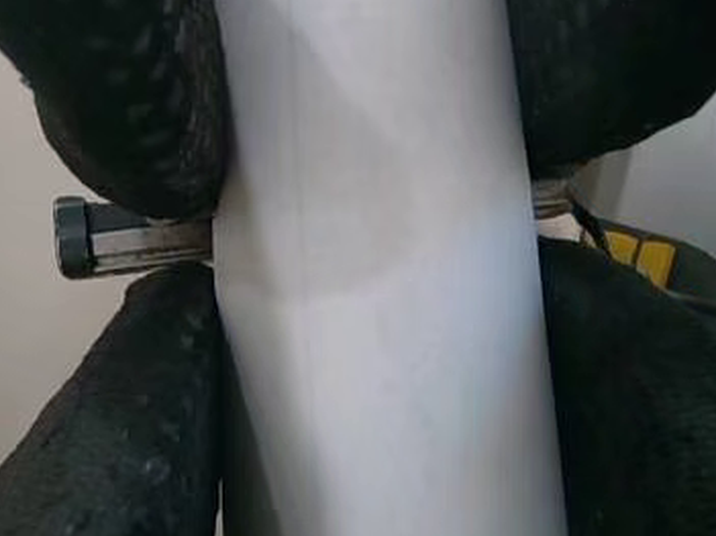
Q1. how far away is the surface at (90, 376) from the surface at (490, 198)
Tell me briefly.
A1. approx 1.6 inches

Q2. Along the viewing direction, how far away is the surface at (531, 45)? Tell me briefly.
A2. It's about 3.0 inches away.

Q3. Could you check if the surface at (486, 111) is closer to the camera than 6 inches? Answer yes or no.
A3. yes

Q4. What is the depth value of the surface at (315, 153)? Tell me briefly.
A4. I'd estimate 3.1 inches.

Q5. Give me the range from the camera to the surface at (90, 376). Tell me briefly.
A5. Estimated at 2.8 inches.

